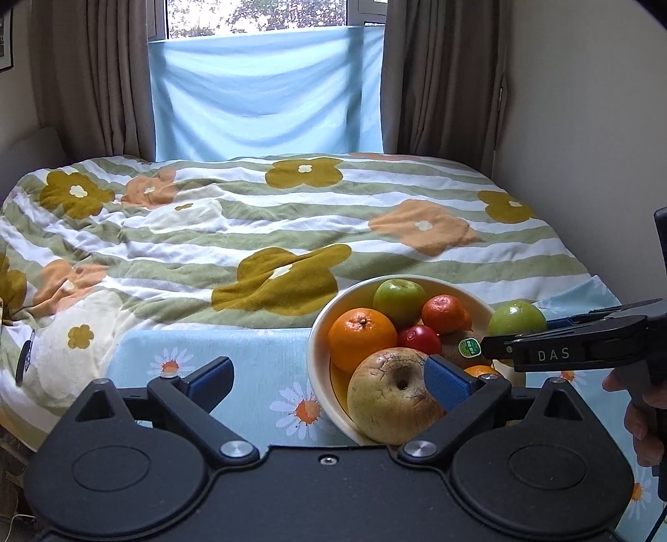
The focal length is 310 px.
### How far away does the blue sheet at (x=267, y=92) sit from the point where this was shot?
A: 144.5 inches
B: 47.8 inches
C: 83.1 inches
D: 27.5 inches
B: 47.8 inches

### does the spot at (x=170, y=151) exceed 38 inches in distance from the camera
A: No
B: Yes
B: Yes

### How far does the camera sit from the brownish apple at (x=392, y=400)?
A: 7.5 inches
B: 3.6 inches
A: 7.5 inches

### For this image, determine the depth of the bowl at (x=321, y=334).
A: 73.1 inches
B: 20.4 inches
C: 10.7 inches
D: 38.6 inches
C: 10.7 inches

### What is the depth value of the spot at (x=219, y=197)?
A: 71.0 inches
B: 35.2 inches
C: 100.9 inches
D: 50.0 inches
B: 35.2 inches

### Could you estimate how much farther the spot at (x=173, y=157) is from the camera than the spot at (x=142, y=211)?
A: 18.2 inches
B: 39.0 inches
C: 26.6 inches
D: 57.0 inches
A: 18.2 inches

